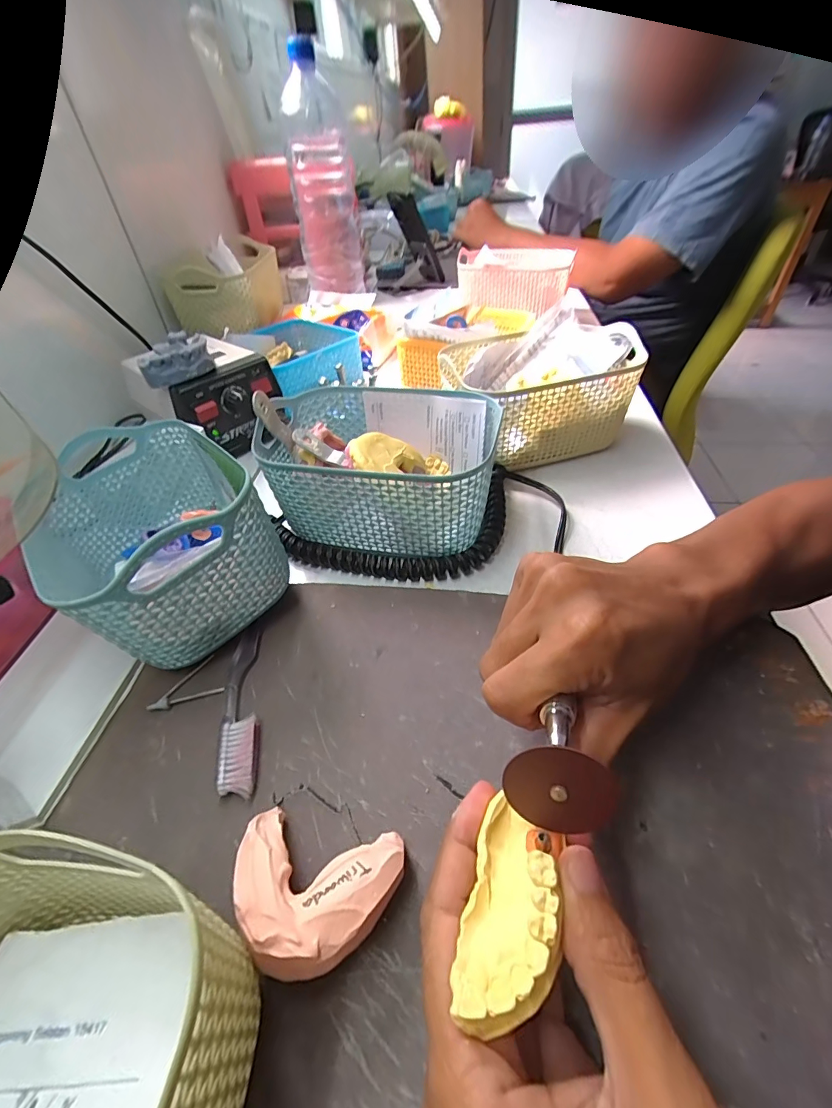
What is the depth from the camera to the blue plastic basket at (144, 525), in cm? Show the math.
Opposite edges: (58, 459), (284, 595)
Physical size parallel to the image plane ≈ 17.4 cm
Apparent size = √((284 − 58)² + (595 − 459)²) = 264 px
Focal length ≈ 440 px
Distance from the camera = focal length × physical size / apparent size = 440 × 17.4 / 264 = 29.0 cm
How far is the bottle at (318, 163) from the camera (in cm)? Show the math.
Opposite edges: (298, 34), (343, 293)
Physical size parallel to the image plane ≈ 35.2 cm
Apparent size = √((343 − 298)² + (293 − 34)²) = 263 px
Distance from the camera = focal length × physical size / apparent size = 440 × 35.2 / 263 = 58.9 cm
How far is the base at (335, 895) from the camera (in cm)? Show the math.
Opposite edges: (279, 808), (280, 981)
Physical size parallel to the image plane ≈ 6.9 cm
Apparent size = √((280 − 279)² + (981 − 808)²) = 173 px
Distance from the camera = focal length × physical size / apparent size = 440 × 6.9 / 173 = 17.5 cm
